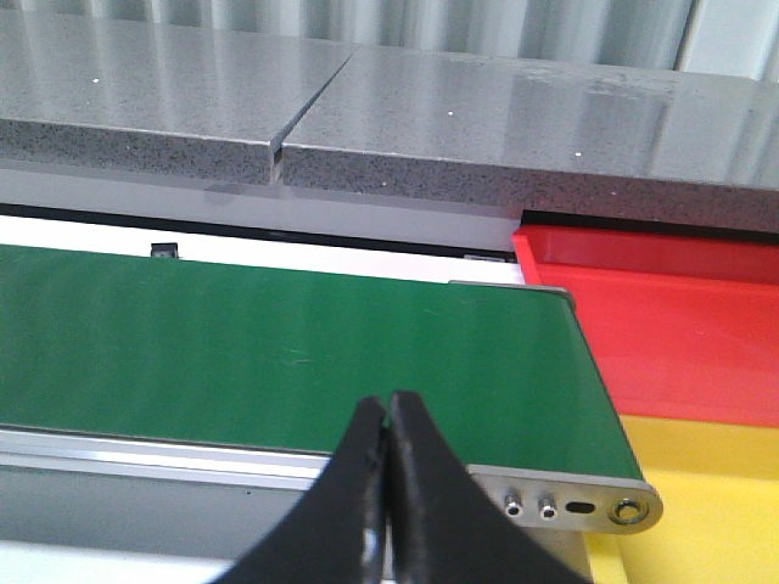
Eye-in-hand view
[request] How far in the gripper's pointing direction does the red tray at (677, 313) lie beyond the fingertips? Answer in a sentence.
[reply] The axial distance from the jaws to the red tray at (677, 313) is 359 millimetres.
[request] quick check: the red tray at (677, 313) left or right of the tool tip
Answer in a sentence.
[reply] Measured against the claw, the red tray at (677, 313) lies right.
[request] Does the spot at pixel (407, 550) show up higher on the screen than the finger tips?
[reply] No.
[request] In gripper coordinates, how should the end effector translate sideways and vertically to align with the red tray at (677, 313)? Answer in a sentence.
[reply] To line the gripper up with the red tray at (677, 313) in its own frame, it should move 234 millimetres to the right and 130 millimetres down.
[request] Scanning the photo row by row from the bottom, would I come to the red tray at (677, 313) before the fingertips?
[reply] No.
